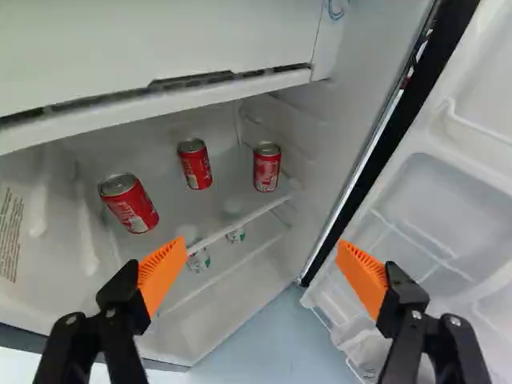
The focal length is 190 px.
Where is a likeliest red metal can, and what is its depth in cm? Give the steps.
Position in the image: (266, 166)
Edge pixels: (266, 192), (267, 142)
Size in pixels = sqrt((267 - 266)**2 + (192 - 142)**2) = 50 px
True size ~ 10.8 cm
Depth = focal length * true size / size in pixels = 190 * 10.8 / 50 = 41.0 cm
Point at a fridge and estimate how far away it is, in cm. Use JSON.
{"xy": [385, 114], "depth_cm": 26.8}
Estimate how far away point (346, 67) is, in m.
0.270
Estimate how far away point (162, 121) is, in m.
0.425
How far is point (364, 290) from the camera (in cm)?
13.6
